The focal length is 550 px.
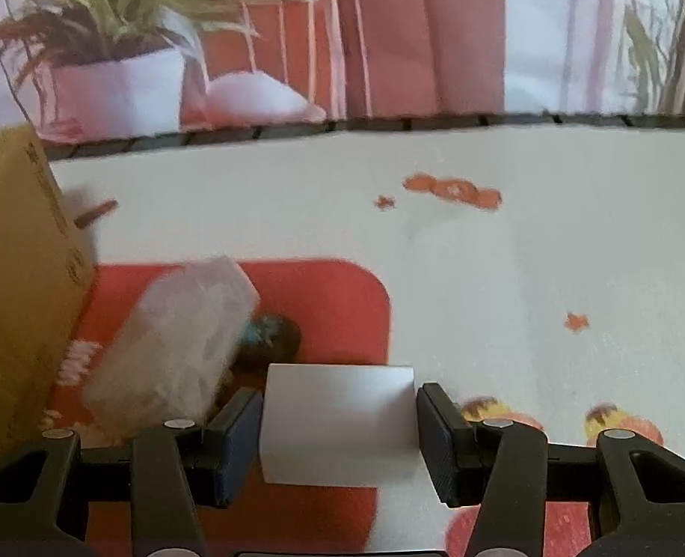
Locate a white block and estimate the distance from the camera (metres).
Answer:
(339,426), 0.137 metres

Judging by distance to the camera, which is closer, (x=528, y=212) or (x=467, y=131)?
(x=528, y=212)

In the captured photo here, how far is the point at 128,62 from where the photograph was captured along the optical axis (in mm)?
438

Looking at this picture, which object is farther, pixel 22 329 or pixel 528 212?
pixel 528 212

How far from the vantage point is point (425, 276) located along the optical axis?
0.28m

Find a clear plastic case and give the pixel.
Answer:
[186, 344]

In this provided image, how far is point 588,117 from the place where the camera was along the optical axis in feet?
1.35

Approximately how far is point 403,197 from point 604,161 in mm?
145

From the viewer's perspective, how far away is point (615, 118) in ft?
1.34

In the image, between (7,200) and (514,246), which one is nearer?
(7,200)

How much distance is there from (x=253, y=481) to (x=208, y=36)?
35.9 centimetres

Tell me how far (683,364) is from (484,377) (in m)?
0.09

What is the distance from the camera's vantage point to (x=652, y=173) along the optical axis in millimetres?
327

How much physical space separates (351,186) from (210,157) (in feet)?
0.43

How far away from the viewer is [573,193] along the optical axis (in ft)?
1.05

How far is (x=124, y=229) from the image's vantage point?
1.144 ft

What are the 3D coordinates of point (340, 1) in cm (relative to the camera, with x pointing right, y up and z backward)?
(-0.1, 21.0, -38.9)

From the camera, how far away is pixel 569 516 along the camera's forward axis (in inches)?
6.20

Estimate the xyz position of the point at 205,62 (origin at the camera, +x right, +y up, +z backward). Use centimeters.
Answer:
(-11.5, 18.0, -43.5)
